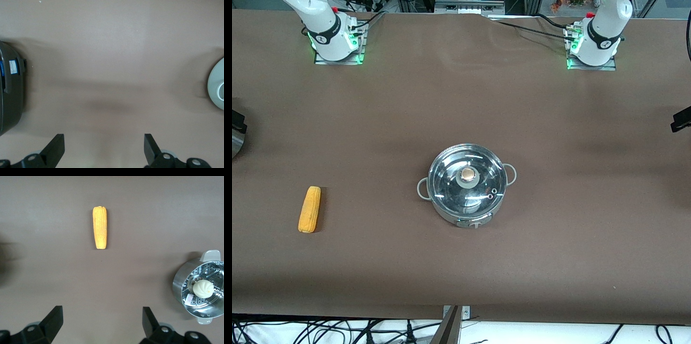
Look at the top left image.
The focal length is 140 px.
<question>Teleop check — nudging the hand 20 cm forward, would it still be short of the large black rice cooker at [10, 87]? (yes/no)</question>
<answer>yes</answer>
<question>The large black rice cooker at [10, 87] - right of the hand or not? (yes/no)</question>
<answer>no</answer>
